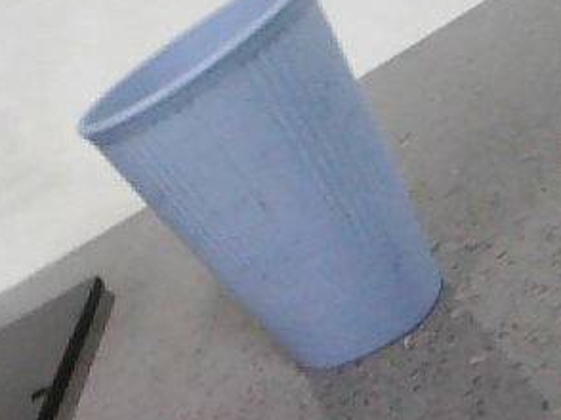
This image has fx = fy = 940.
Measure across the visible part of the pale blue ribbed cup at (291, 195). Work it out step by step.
Physical size ≈ 12.5 cm
Edge pixels: (181, 34), (390, 340)
Size in the image = √((390 − 181)² + (340 − 34)²) = 371 px
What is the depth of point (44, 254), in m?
0.62
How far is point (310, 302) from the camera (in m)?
0.28
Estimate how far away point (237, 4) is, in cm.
30.6
